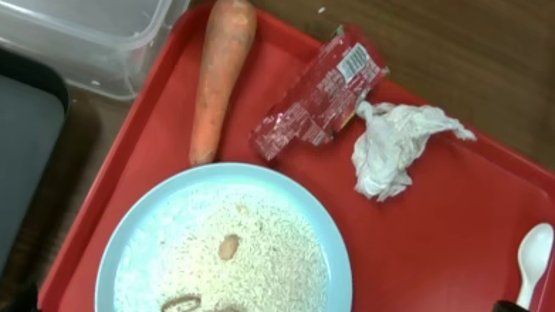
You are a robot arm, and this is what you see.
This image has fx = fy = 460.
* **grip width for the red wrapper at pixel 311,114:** 5 centimetres.
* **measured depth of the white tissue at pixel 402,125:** 37 centimetres.
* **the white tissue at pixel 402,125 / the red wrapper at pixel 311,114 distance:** 8 centimetres.
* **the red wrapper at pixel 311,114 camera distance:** 35 centimetres.
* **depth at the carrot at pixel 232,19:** 33 centimetres.
